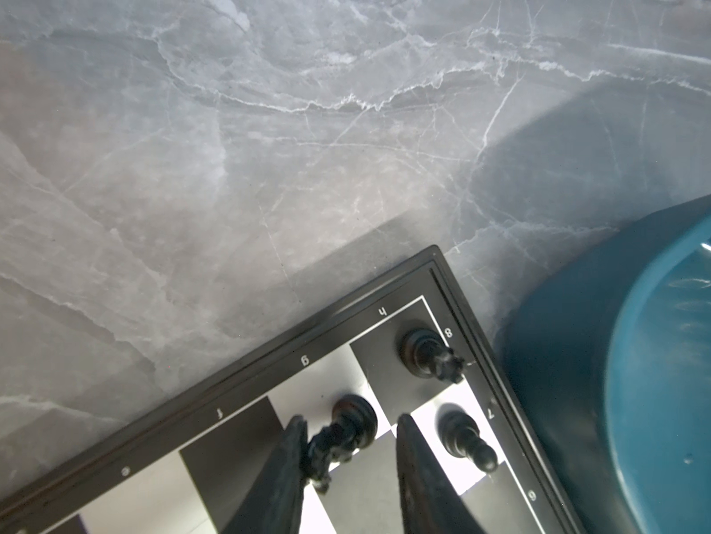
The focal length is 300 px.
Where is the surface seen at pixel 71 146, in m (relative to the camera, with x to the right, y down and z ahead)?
(-0.127, -0.050, 0.131)

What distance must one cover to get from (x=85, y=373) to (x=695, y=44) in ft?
1.20

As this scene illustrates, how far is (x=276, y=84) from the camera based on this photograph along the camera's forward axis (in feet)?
0.48

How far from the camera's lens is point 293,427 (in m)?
0.09

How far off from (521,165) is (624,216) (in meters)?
0.06

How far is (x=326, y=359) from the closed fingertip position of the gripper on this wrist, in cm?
3.0

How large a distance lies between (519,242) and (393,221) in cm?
6.7

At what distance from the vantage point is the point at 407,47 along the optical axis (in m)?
0.16

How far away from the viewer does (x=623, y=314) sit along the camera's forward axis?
0.09 meters

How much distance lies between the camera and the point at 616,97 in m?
0.17

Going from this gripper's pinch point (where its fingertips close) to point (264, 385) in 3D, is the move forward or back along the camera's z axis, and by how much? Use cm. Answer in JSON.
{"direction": "forward", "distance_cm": 2.0}

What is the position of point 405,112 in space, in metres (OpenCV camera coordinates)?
(0.026, -0.074, 0.153)

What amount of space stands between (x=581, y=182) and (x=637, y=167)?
3.7cm

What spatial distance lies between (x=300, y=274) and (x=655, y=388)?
0.19 meters

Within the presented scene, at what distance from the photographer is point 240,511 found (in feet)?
0.20

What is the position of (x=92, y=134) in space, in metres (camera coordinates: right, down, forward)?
(-0.119, -0.056, 0.133)

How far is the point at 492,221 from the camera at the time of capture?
0.15 metres

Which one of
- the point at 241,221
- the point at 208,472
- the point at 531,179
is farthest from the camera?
the point at 531,179

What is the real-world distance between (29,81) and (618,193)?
29.7 cm

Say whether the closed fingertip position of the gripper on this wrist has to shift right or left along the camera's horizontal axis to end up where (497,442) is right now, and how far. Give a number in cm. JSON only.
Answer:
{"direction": "right", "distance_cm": 5.9}

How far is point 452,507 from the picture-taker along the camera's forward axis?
0.201 feet

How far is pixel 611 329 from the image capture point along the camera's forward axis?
0.09 metres

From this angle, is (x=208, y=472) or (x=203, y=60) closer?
(x=208, y=472)

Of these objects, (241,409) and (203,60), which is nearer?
(241,409)

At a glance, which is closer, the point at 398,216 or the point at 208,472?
the point at 208,472

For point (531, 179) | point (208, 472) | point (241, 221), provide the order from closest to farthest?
point (208, 472) → point (241, 221) → point (531, 179)

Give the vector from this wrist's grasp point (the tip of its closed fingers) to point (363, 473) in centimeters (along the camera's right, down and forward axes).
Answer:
(0.5, 2.5, 2.1)
